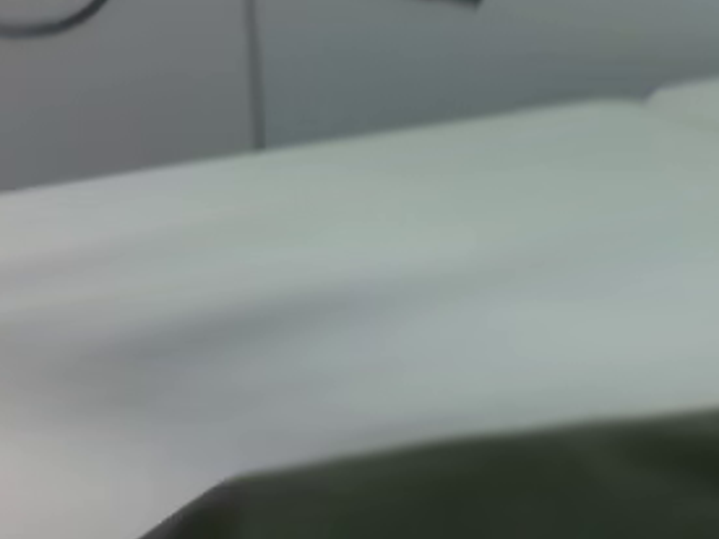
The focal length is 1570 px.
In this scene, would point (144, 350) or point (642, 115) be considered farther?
point (642, 115)

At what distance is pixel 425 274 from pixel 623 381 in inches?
5.83

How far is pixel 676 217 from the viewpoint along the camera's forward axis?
28.80 inches

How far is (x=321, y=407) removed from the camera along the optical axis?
0.551 meters

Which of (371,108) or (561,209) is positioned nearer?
(561,209)

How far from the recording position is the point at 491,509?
385 mm

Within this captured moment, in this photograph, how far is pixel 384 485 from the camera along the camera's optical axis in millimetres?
395

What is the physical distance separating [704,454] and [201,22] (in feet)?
2.255

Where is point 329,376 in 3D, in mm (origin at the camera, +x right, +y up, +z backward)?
(-11, -38, -579)

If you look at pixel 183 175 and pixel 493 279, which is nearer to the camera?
pixel 493 279

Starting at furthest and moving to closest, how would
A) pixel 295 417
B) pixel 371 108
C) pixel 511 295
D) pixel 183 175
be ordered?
pixel 371 108 > pixel 183 175 > pixel 511 295 > pixel 295 417

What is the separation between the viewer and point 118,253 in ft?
2.426

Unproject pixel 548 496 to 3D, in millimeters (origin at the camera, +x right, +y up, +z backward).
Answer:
(46, -55, -389)

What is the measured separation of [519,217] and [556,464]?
35.7 centimetres

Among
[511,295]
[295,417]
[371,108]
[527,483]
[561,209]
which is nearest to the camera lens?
[527,483]

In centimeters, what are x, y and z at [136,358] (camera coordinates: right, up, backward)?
(-8.3, -3.3, -61.0)

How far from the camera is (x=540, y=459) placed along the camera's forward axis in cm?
40.4

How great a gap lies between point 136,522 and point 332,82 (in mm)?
614

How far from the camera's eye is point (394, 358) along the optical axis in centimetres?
59.0

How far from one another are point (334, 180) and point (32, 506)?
367 mm

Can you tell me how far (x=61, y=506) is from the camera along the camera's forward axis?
1.629 ft

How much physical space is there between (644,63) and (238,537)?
738 millimetres

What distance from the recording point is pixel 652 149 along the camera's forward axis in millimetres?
848
